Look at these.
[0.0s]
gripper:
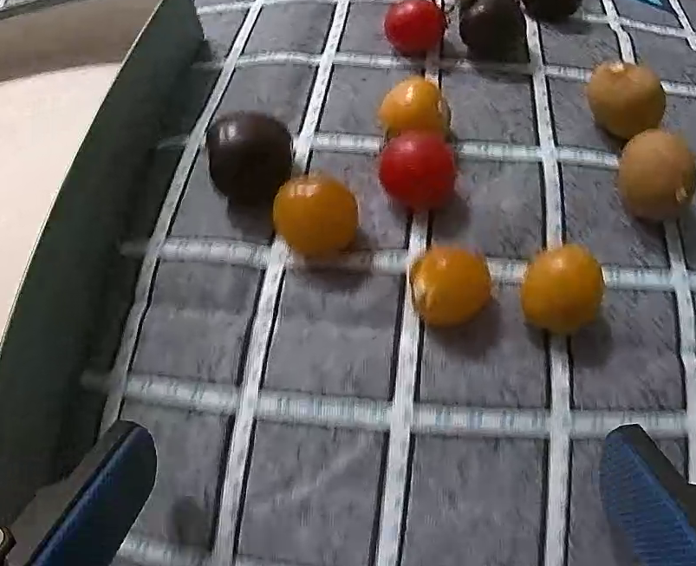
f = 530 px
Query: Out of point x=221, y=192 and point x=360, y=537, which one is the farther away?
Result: Point x=221, y=192 is further away.
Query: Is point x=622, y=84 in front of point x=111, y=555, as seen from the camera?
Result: No.
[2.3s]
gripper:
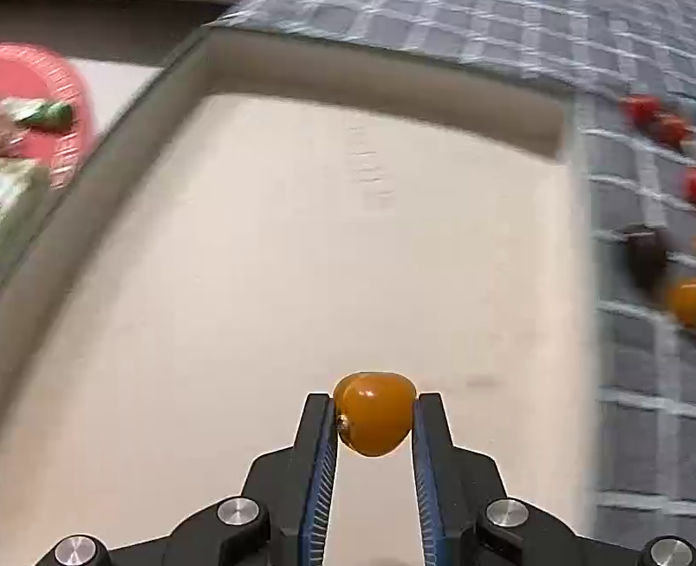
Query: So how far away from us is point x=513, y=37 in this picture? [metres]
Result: It's roughly 0.346 metres from the lens.
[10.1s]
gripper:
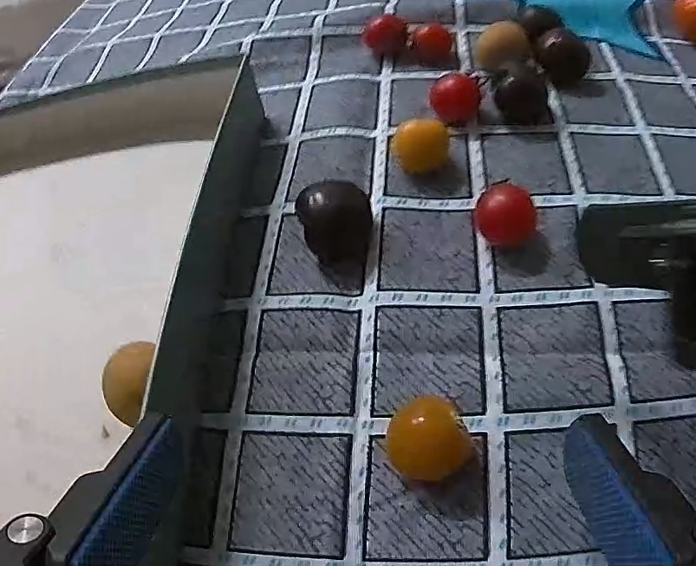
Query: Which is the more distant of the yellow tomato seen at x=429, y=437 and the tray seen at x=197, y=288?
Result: Farther: the tray
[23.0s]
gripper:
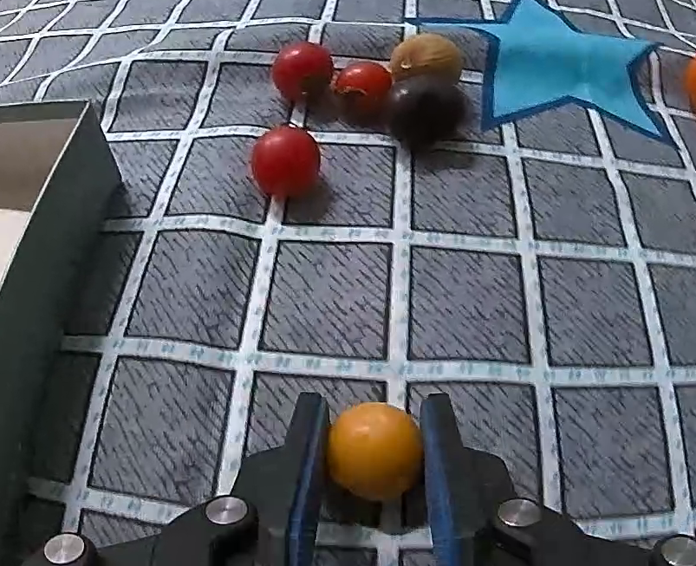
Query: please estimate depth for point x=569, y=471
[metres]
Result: Maybe 0.121 metres.
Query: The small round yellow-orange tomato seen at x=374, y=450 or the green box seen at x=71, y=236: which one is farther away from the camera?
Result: The green box is further.
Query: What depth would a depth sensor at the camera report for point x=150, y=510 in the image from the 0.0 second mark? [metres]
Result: 0.121 metres.
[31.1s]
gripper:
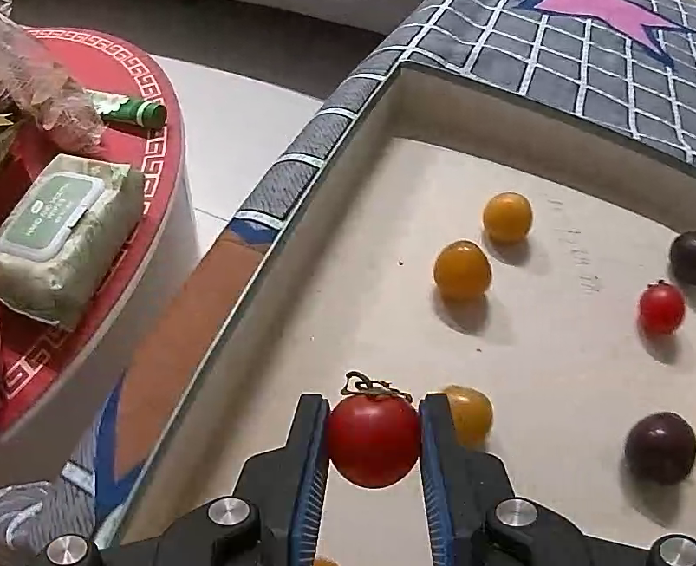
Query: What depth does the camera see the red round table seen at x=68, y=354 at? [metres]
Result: It's about 0.393 metres away.
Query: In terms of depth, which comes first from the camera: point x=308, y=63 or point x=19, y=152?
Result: Point x=19, y=152 is closer to the camera.
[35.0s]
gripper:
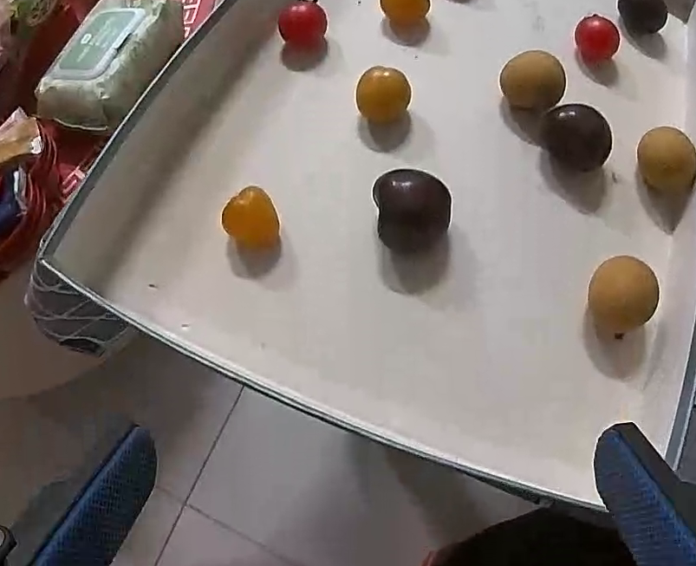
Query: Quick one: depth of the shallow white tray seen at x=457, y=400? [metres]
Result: Its depth is about 0.170 metres.
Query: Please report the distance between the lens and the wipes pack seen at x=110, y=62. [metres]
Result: 0.424 metres.
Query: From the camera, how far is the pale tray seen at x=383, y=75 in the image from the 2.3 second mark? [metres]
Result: It's about 0.272 metres away.
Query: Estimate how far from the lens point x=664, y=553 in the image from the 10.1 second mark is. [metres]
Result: Looks like 0.064 metres.
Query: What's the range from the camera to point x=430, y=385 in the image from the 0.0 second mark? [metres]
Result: Depth: 0.130 metres.
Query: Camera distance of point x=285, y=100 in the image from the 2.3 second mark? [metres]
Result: 0.280 metres or so.
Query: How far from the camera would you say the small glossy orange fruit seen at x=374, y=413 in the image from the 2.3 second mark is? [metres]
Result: Approximately 0.117 metres.
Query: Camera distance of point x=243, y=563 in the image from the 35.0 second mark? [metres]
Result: It's about 0.653 metres away.
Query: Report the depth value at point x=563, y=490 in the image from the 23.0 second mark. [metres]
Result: It's about 0.119 metres away.
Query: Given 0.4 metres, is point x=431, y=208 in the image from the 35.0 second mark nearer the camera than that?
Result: Yes.
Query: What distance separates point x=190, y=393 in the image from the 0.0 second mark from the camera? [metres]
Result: About 0.135 metres.
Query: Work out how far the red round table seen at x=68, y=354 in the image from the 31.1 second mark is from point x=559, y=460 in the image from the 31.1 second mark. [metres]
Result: It comes to 0.375 metres.
